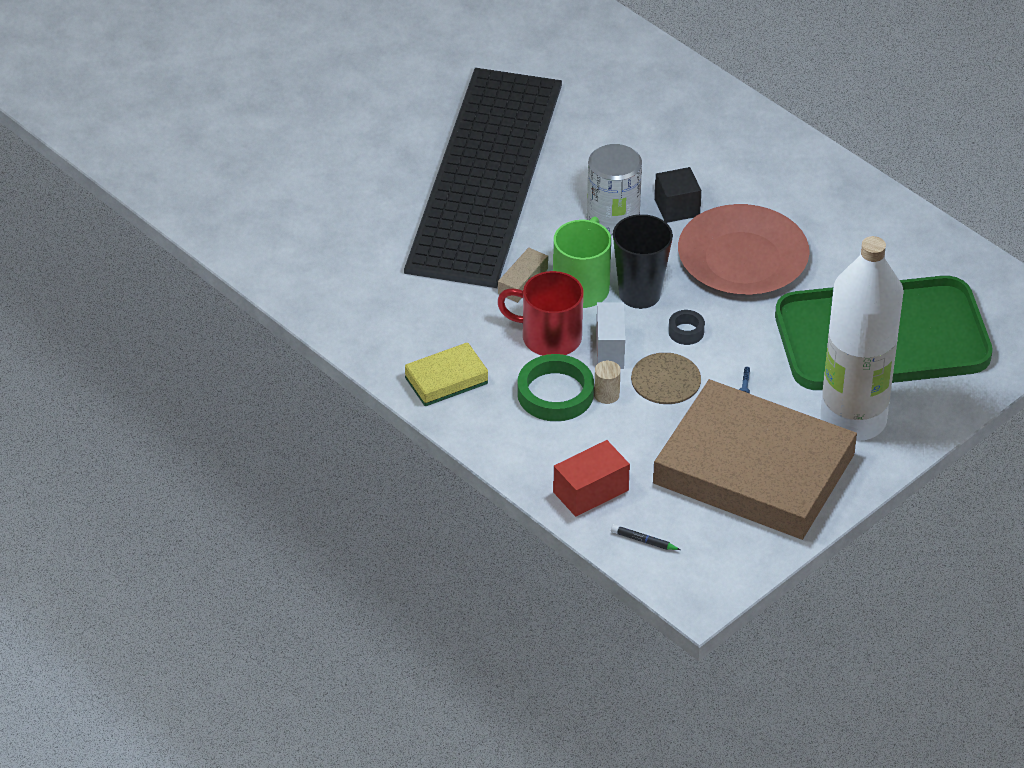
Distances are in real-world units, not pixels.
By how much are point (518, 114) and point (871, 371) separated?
77.6 centimetres

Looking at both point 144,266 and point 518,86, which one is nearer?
point 518,86

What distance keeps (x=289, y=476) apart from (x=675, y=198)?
94.9 centimetres

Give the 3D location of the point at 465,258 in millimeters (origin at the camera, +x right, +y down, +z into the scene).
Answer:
(-64, -172, 4492)

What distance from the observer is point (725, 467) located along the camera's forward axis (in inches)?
164.91

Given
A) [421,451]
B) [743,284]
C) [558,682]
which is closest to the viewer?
[743,284]

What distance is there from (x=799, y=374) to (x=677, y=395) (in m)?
0.165

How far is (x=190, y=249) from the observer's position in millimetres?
4526

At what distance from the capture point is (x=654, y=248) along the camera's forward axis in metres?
4.444

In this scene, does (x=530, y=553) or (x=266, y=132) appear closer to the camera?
(x=266, y=132)

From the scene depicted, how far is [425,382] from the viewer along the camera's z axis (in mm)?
4313

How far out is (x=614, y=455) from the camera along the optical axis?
4.191 meters

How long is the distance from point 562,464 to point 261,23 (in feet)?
3.392

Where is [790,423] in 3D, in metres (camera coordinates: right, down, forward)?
(0.360, 0.051, 4.244)

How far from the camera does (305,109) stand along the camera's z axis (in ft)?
15.526

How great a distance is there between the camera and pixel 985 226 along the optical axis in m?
5.589

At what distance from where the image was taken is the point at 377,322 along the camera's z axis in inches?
174.35
